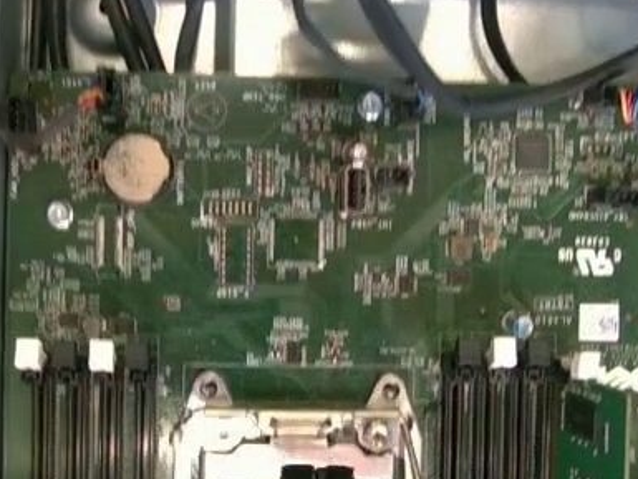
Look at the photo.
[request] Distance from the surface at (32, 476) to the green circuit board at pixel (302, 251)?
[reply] around 105 millimetres
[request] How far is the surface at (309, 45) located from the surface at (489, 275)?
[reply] around 95 millimetres
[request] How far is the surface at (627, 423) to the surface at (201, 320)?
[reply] around 121 millimetres
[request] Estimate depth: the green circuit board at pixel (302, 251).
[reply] around 203 millimetres
